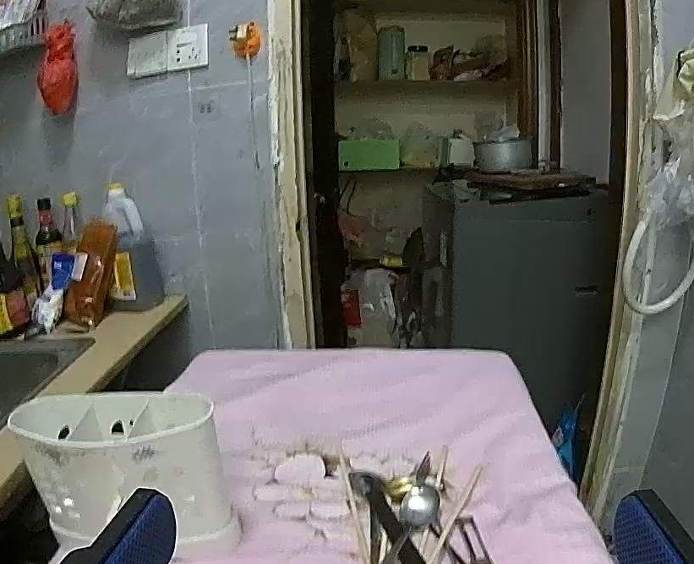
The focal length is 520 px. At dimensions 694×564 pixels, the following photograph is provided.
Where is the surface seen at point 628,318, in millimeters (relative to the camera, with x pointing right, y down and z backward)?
(607, 66, -1005)

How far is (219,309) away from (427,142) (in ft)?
4.768

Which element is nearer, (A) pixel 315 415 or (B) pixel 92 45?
(A) pixel 315 415

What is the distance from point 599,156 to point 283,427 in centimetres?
140.9

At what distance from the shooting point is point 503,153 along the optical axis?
1.592 metres

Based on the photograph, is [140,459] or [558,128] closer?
[140,459]

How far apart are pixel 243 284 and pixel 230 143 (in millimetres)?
285

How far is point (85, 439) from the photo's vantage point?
1.342 feet

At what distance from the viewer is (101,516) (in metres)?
0.360

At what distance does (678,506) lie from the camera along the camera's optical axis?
2.933ft

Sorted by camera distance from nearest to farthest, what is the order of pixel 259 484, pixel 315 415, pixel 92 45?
pixel 259 484 < pixel 315 415 < pixel 92 45

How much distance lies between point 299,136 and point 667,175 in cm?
69.4

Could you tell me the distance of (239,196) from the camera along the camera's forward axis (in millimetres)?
997

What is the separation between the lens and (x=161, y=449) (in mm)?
348

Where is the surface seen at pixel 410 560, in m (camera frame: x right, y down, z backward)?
(0.047, 0.216, -0.362)

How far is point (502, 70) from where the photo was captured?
6.894 feet

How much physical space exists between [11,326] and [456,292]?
1.091 meters

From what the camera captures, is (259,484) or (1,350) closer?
(259,484)

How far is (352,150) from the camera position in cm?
209.0

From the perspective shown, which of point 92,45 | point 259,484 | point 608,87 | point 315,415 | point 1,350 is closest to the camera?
point 259,484

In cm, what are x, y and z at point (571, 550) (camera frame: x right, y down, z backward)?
(18.2, 21.5, -35.2)

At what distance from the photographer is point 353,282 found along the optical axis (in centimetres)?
205.0

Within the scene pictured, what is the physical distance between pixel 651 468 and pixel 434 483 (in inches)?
36.14
